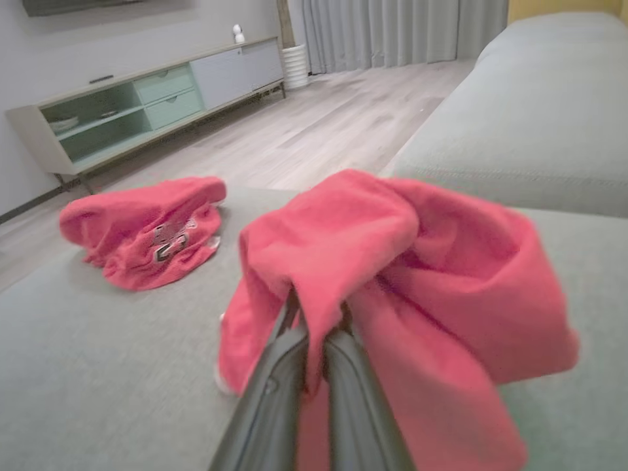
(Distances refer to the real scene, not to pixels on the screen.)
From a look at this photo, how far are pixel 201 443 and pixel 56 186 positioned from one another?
7.702 feet

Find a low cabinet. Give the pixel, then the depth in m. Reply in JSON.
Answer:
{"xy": [154, 104], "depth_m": 2.048}

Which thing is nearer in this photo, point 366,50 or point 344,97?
point 344,97

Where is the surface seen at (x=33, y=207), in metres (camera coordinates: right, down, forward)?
(-1.636, -0.165, 1.844)

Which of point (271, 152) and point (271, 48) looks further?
point (271, 48)

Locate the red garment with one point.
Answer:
(388, 275)

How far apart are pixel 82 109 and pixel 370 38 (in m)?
2.881

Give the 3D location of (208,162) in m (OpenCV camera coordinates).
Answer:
(-0.616, -0.424, 1.914)

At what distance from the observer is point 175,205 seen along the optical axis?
346 mm

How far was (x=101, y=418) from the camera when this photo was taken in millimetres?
215

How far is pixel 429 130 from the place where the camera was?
0.666m

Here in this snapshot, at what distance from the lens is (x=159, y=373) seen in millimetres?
234

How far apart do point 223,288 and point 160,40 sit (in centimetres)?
275.4

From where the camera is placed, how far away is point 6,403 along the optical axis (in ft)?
0.813

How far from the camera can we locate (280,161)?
1.712 metres

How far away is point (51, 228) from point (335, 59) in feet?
11.146

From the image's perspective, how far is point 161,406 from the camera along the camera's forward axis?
212 millimetres

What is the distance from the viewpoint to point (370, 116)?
2.092m

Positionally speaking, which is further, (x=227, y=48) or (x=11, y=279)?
(x=227, y=48)
